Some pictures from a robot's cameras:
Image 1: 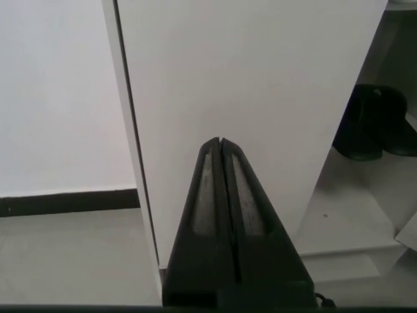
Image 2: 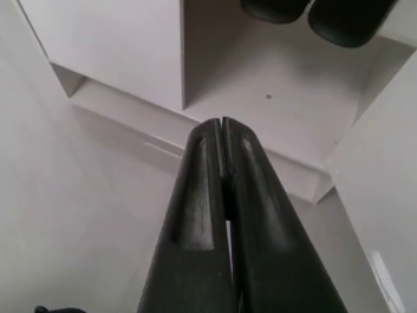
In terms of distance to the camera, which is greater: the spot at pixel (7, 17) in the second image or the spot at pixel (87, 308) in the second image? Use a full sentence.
Between the spot at pixel (7, 17) in the second image and the spot at pixel (87, 308) in the second image, the one lying at greater depth is the spot at pixel (7, 17) in the second image.

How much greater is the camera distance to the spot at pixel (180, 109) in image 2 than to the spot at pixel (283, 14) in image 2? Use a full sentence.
Seen from the camera, the spot at pixel (180, 109) in image 2 lies further off than the spot at pixel (283, 14) in image 2 by about 22.5 centimeters.

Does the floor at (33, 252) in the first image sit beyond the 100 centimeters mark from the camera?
No.

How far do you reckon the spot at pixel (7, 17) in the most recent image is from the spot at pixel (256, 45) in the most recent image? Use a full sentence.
The spot at pixel (256, 45) in the most recent image lies at a distance from the spot at pixel (7, 17) in the most recent image of about 63.7 centimeters.

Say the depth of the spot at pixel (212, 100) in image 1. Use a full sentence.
The depth at the spot at pixel (212, 100) in image 1 is 29.8 centimeters.

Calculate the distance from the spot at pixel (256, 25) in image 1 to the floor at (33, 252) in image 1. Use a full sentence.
The spot at pixel (256, 25) in image 1 and the floor at (33, 252) in image 1 sit about 74.1 centimeters from each other.

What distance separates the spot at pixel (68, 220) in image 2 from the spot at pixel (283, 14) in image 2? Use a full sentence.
The segment joining the spot at pixel (68, 220) in image 2 and the spot at pixel (283, 14) in image 2 has a length of 55.7 centimeters.

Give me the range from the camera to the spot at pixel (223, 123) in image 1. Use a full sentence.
The spot at pixel (223, 123) in image 1 is at a depth of 31.9 centimeters.

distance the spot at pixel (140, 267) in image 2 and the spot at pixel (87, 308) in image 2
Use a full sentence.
The distance from the spot at pixel (140, 267) in image 2 to the spot at pixel (87, 308) in image 2 is 12.1 centimeters.

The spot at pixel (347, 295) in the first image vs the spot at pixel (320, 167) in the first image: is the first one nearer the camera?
No.

